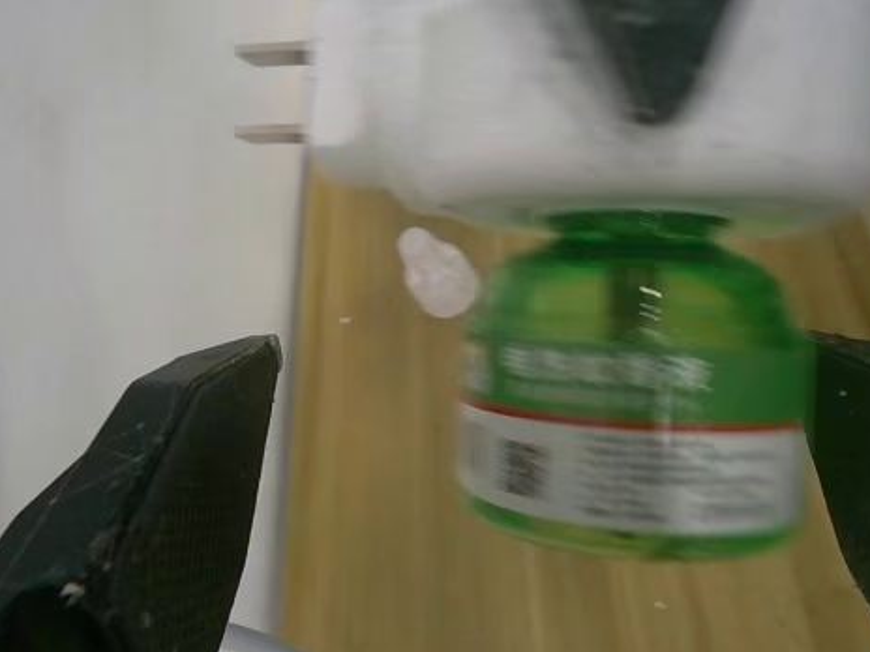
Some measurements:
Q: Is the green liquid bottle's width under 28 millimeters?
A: no
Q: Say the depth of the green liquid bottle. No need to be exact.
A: 76 millimeters
